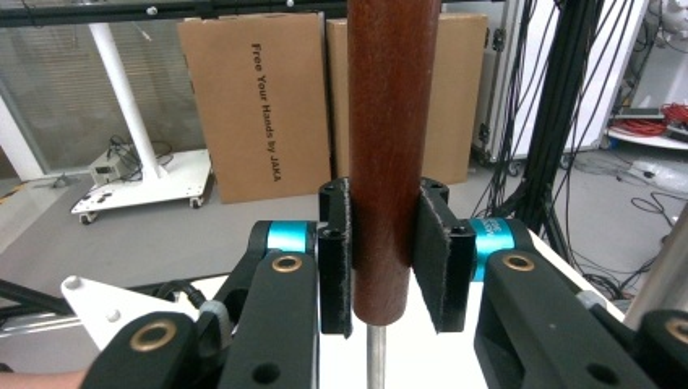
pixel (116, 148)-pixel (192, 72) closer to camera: pixel (192, 72)
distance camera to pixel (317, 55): 5.5 ft
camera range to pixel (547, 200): 4.2 ft
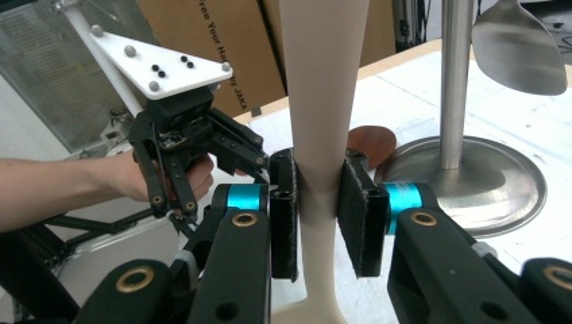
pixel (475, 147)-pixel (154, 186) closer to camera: pixel (154, 186)
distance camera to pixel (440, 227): 0.2 ft
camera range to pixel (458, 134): 0.8 ft
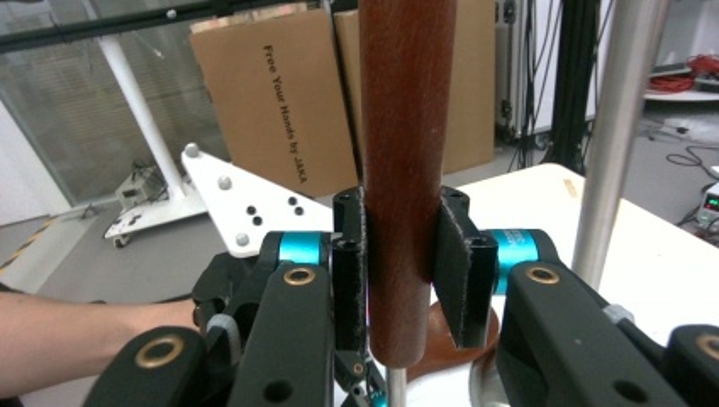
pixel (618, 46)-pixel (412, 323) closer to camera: pixel (412, 323)
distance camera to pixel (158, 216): 6.6 ft
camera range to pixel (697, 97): 6.9 ft
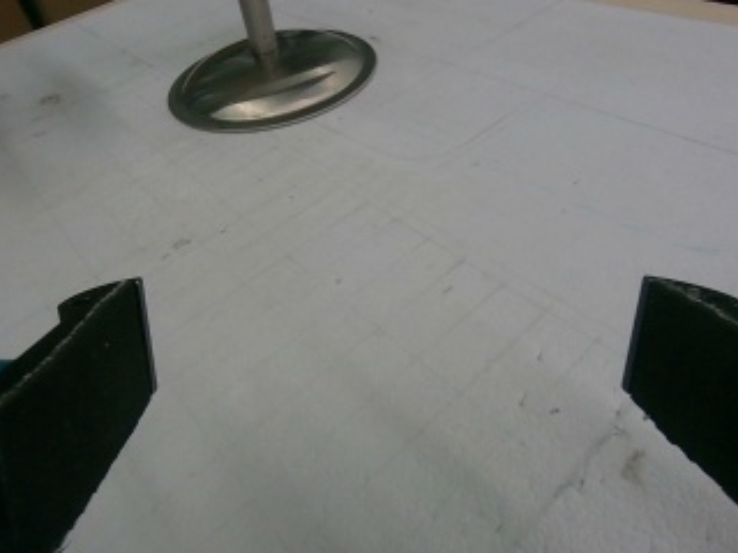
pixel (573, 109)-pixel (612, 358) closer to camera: pixel (612, 358)
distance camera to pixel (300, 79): 1.1 ft
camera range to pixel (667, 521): 0.4 ft
